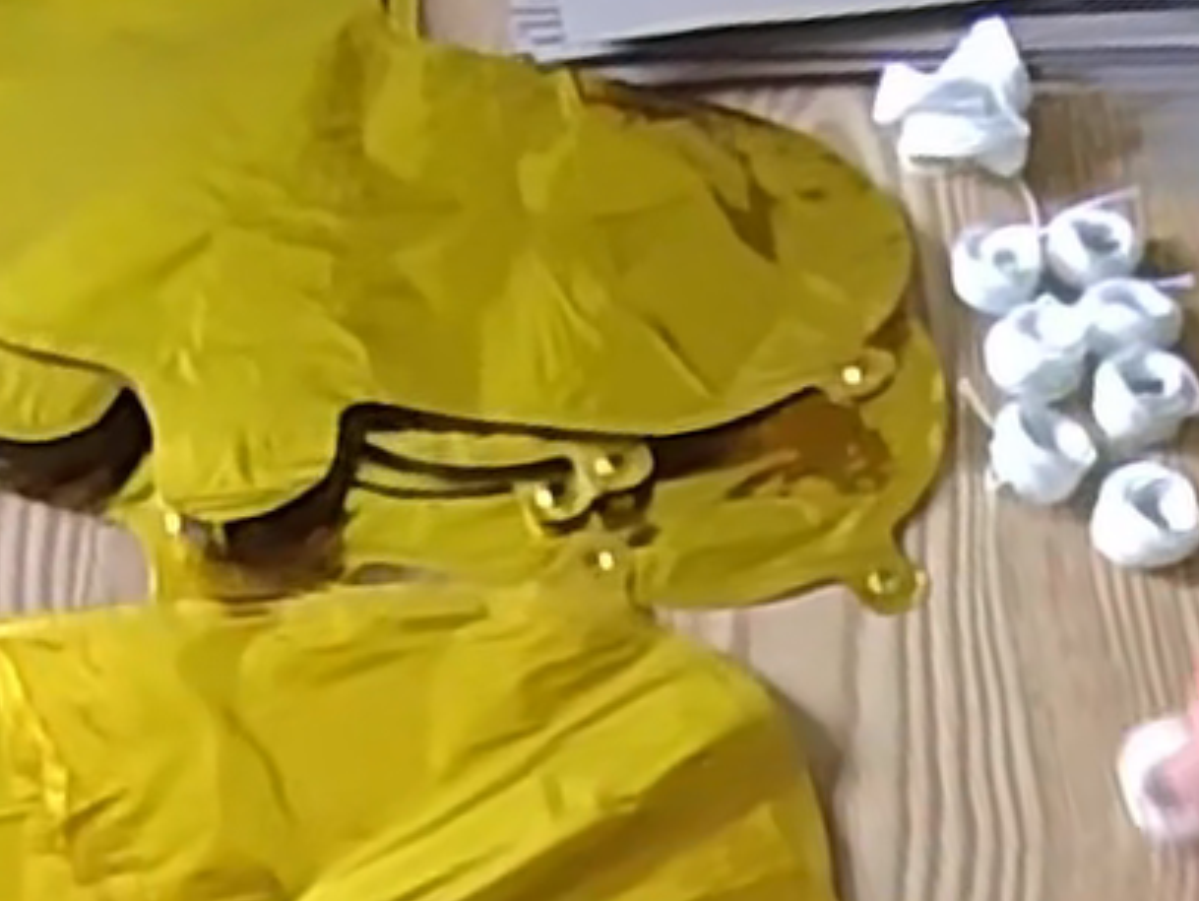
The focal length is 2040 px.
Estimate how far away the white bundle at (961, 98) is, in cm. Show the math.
Edge pixels: (991, 16), (991, 176)
Real size ~ 3.9 cm
Apparent size = 176 - 16 = 160 px
Distance = focal length * real size / apparent size = 2040 * 3.9 / 160 = 49.7 cm
